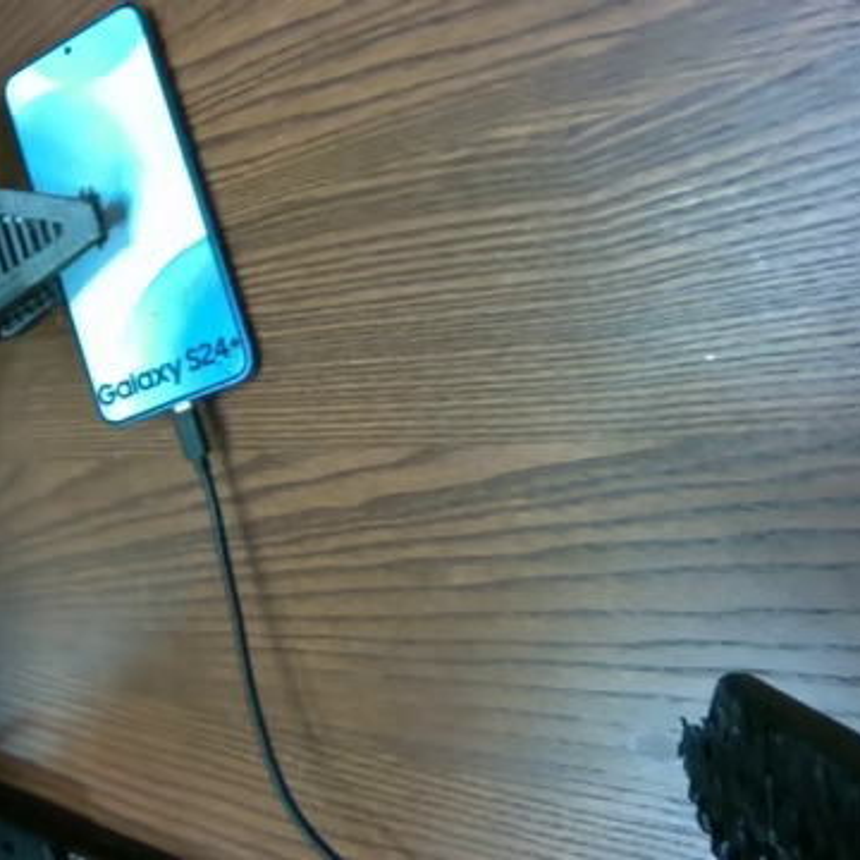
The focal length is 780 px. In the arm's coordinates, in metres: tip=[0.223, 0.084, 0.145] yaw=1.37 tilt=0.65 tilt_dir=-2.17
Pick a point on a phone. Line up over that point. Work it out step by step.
Phone: pixel (161, 330)
Going straight down, the gripper lands at: (652, 466)
Offset right in the image: about -0.191 m
Offset up in the image: about 0.031 m
Image right, in the arm's axes = (cos(yaw), sin(yaw)) = (cos(1.37), sin(1.37)) = (0.199, 0.980)
Image up, in the arm's axes = (-sin(yaw), cos(yaw)) = (-0.980, 0.199)
Move = offset right * image right + offset up * image up = -0.191 * (0.199, 0.980) + 0.031 * (-0.980, 0.199) = (-0.068, -0.181) m
Target = tip + move = (0.223, 0.084) + (-0.068, -0.181) = (0.155, -0.097) m
Distance to move = sqrt((-0.068)^2 + (-0.181)^2) = 0.193 m
Already lined up (within 0.02 m)? 0.193 >= 0.02, so no
